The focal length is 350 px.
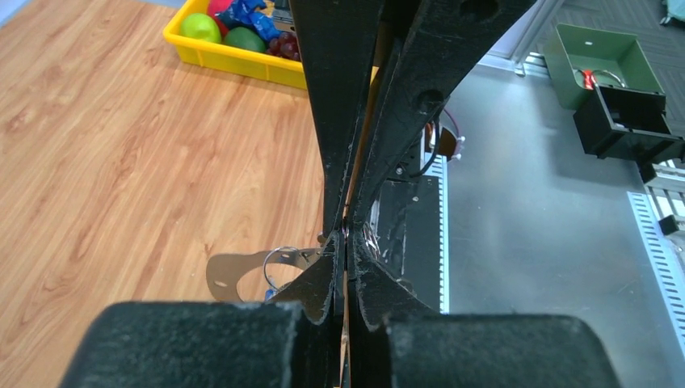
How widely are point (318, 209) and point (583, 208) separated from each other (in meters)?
0.454

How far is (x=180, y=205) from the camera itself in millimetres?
499

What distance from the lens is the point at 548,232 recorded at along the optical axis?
0.559 meters

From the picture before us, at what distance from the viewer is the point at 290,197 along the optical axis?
1.739ft

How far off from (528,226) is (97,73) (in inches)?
30.67

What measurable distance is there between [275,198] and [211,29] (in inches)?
13.18

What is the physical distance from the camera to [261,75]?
0.638m

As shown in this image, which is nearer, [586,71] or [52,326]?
[52,326]

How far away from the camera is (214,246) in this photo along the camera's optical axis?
47.5cm

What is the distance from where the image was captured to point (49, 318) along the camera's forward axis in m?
0.404

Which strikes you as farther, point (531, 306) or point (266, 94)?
point (266, 94)

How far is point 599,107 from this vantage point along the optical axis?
630mm

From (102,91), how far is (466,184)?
635 mm

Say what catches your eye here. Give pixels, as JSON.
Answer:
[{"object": "round ring", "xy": [279, 259]}]

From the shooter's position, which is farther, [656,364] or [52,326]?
[656,364]

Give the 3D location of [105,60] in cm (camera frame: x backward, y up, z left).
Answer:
(-62.6, 24.8, 44.1)

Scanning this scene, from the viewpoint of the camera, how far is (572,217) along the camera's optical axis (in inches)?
22.86

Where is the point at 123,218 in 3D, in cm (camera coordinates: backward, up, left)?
(-47.8, -2.9, 31.0)
